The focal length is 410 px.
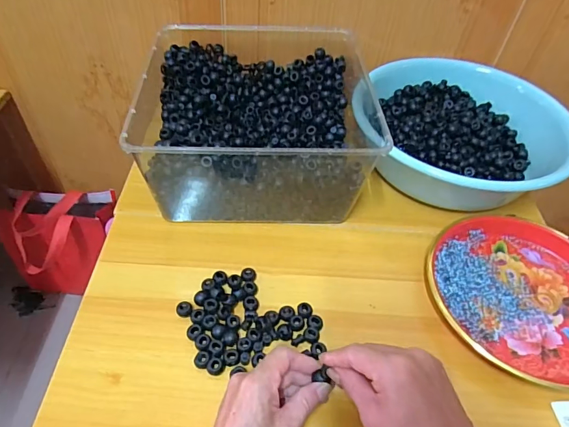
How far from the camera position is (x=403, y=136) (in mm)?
612

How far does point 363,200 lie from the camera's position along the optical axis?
59.0 centimetres

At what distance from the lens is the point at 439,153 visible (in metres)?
0.598

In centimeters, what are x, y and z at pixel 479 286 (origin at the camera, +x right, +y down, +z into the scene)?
(22.6, 8.4, 49.8)

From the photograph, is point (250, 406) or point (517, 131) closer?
point (250, 406)

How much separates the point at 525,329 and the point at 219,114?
46.5cm

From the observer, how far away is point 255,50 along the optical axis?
65.1 cm

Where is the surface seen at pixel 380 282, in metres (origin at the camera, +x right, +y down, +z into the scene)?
(0.114, 0.082, 0.506)

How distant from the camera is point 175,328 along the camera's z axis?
44.4 centimetres

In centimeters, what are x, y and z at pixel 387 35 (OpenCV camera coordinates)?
(15.3, -26.7, 63.4)

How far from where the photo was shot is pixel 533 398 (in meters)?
0.433

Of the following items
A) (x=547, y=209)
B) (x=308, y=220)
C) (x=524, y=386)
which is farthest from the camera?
(x=547, y=209)

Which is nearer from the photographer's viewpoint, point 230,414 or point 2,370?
point 230,414

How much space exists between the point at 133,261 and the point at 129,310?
0.227 feet

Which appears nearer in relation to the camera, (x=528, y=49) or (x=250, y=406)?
(x=250, y=406)

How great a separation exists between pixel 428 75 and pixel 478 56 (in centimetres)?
7.6

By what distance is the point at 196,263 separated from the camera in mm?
510

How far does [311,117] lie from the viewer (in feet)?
1.965

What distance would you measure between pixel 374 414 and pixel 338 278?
196 mm

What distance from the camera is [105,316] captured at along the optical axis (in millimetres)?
450

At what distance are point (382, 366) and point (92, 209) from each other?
2.351 feet

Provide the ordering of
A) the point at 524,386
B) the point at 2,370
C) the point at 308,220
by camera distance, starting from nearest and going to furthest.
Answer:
1. the point at 524,386
2. the point at 308,220
3. the point at 2,370

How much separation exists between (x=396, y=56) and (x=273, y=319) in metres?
0.448
